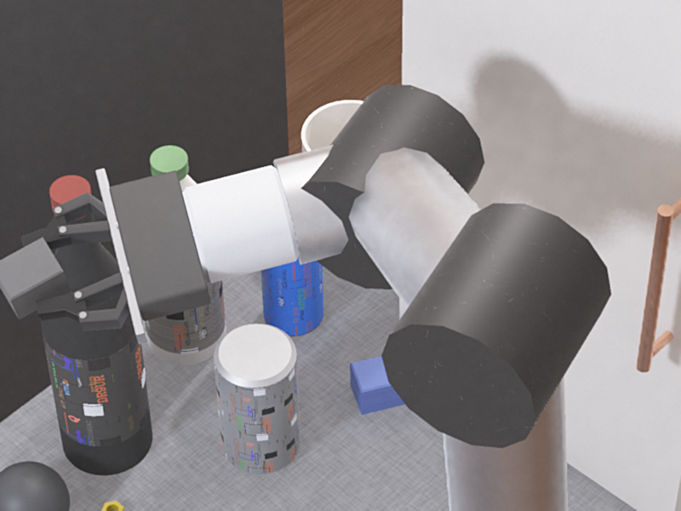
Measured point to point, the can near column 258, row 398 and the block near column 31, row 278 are 0.33 metres apart.
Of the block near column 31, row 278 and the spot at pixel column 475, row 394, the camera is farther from the block near column 31, row 278.
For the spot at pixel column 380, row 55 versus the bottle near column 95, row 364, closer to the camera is the bottle near column 95, row 364.
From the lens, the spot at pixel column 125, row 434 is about 1.77 metres away.
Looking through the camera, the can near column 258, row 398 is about 1.72 metres away.
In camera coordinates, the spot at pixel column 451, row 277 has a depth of 1.21 metres.
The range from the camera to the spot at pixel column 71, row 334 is 1.67 metres.
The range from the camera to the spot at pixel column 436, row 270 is 1.24 metres.
